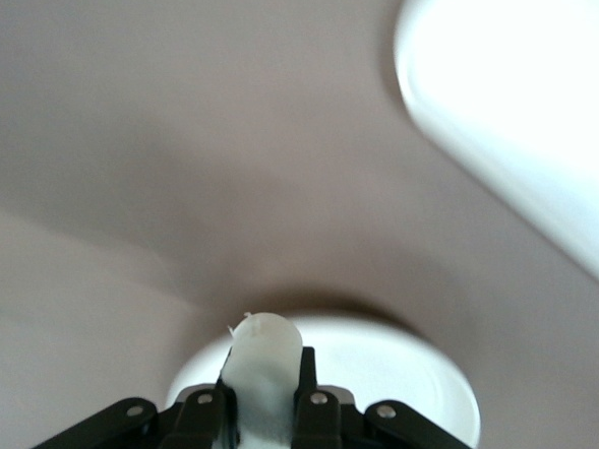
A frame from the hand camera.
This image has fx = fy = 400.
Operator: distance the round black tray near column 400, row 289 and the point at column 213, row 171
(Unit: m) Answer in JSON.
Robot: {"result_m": null}
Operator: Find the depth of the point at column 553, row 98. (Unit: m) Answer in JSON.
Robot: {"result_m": 0.173}
